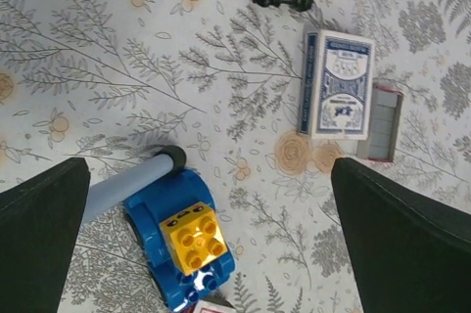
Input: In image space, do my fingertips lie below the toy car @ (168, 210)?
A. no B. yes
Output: A
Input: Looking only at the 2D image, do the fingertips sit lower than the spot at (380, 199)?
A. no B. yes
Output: A
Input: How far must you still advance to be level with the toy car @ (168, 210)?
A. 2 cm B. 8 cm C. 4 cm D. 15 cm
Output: C
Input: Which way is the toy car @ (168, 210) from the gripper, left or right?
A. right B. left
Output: B
